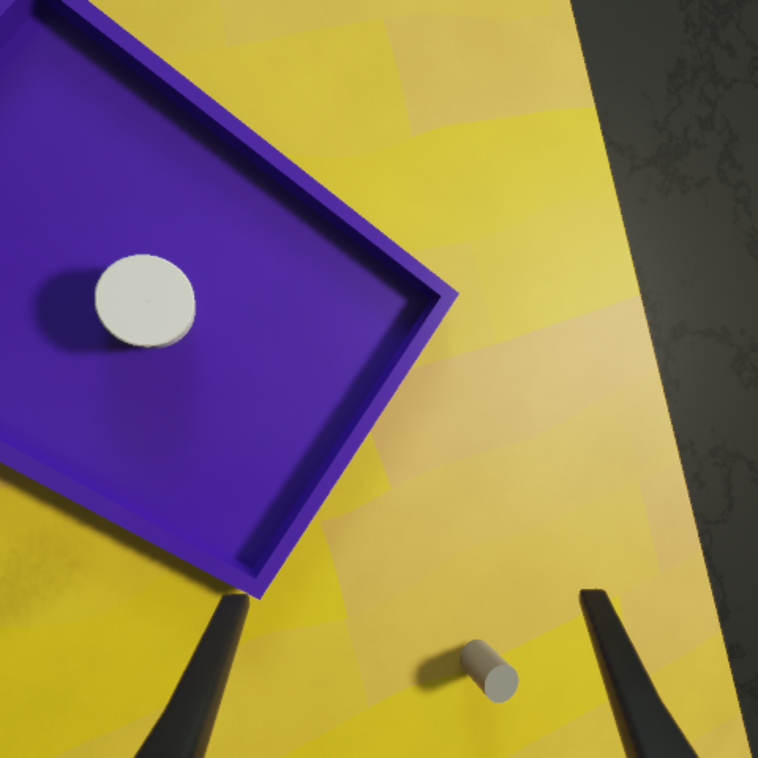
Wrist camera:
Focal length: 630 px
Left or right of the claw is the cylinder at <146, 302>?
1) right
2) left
2)
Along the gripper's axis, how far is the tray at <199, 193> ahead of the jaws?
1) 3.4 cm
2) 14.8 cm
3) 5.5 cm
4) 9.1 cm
2)
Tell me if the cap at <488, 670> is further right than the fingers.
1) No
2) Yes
2)
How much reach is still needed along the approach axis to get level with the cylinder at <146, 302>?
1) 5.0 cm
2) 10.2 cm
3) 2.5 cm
2)
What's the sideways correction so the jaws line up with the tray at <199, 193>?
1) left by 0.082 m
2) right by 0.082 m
1)
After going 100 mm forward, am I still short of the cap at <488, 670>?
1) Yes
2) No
2)
